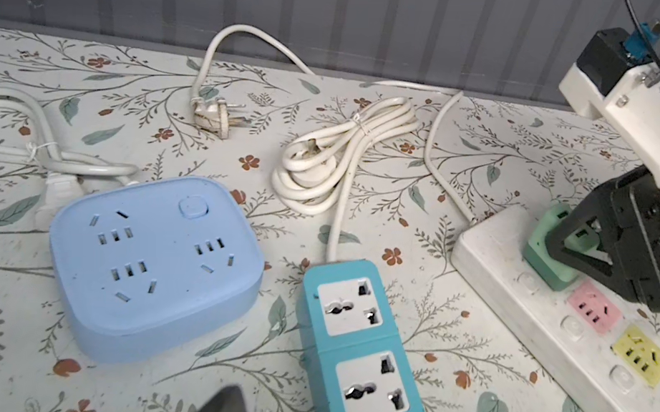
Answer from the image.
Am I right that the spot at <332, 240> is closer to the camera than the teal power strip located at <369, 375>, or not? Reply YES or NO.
NO.
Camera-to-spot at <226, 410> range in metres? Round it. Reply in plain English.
0.10 m from the camera.
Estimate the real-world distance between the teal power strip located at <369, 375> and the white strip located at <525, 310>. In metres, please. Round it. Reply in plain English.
Close to 0.12 m.
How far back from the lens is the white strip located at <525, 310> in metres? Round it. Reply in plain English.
Roughly 0.33 m.
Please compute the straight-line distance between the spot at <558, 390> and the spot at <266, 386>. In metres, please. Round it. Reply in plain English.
Looks like 0.19 m.
